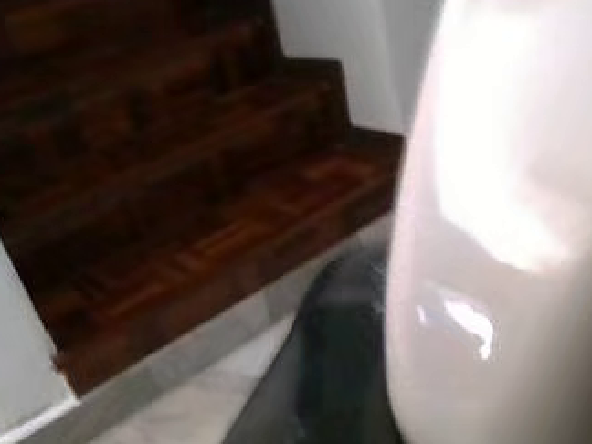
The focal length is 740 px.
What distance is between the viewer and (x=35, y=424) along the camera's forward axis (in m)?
1.297

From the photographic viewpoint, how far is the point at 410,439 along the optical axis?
6.1 cm

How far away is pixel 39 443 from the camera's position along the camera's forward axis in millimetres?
1303

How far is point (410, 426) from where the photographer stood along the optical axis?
6.1 centimetres

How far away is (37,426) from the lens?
1.295 m

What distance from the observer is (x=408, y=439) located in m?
0.062
